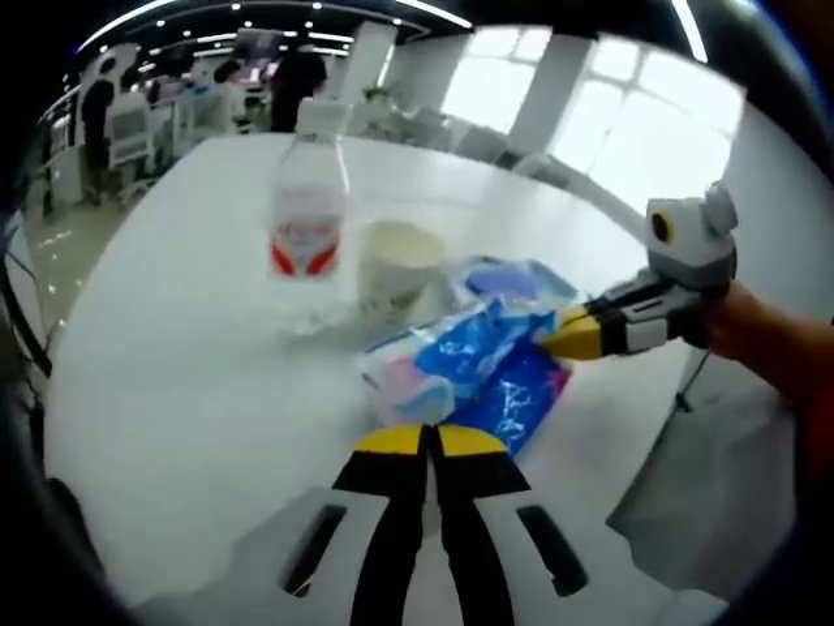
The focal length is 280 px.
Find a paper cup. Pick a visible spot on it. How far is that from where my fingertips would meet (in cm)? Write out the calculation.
Where the fingertips would meet: pixel (422, 413), depth: about 12.4 cm
Paper cup: pixel (400, 261), depth: about 19.4 cm
Ahead = object depth - fingertip depth = 19.4 - 12.4 = 7.0 cm
Right of the fingertips: about -1.7 cm
Down from the fingertips: about -8.2 cm
Straight-line distance = sqrt(ahead^2 + right^2 + down^2) = sqrt(7.0^2 + (-1.7)^2 + (-8.2)^2) = 10.9 cm
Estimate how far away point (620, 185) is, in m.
1.910
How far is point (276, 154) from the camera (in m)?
0.554
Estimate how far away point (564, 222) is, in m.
0.829
